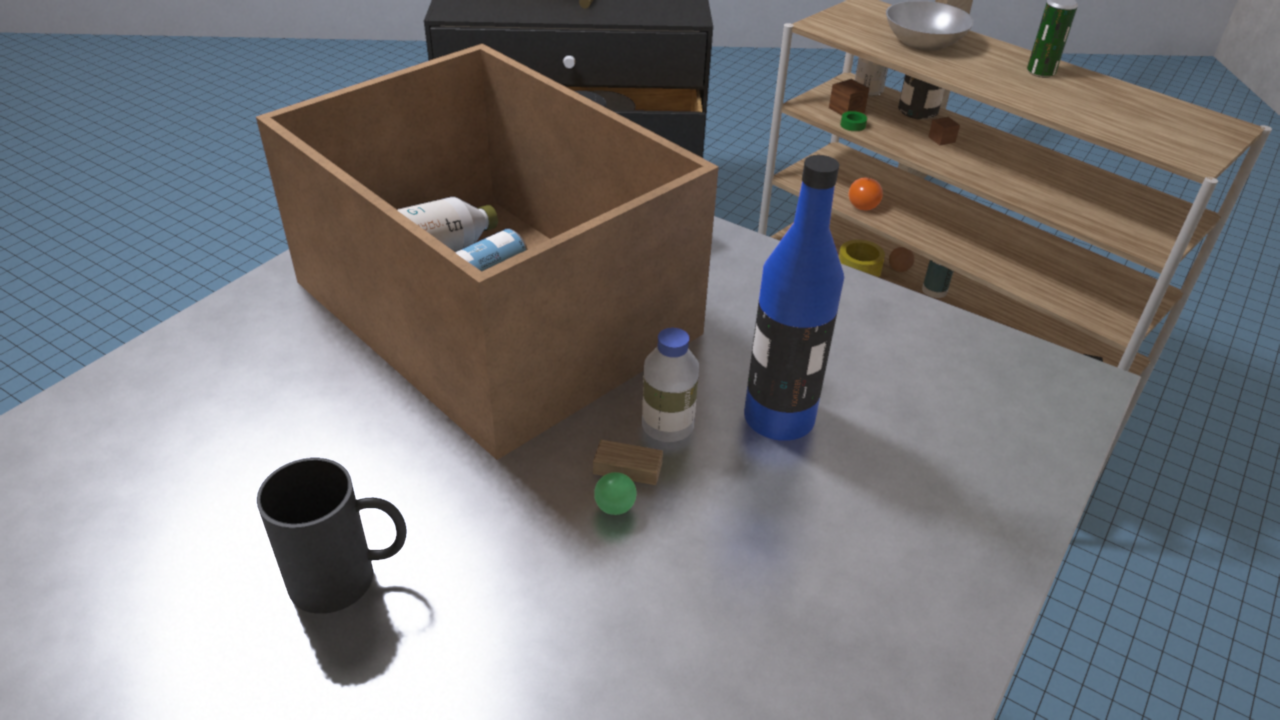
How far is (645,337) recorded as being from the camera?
105.0cm

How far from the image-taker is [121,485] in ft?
3.063

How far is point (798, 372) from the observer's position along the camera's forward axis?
0.942m

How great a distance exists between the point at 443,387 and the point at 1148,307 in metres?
1.289

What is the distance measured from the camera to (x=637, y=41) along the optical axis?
2294mm

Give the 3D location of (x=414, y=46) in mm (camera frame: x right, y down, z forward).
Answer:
(-918, -1276, 3953)

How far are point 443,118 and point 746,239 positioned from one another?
41.7cm

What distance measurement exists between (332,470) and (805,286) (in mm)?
443

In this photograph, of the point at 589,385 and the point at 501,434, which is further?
the point at 589,385

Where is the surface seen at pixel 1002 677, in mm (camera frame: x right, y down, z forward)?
(299, 262, 802)

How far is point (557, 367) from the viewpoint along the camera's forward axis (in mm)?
966

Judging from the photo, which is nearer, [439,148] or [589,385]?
[589,385]

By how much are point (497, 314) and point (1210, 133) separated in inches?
54.47

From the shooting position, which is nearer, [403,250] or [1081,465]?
[403,250]

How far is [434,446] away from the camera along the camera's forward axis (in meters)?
0.984

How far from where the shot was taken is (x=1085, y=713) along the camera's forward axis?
1790 mm

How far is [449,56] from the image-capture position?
3.847 feet
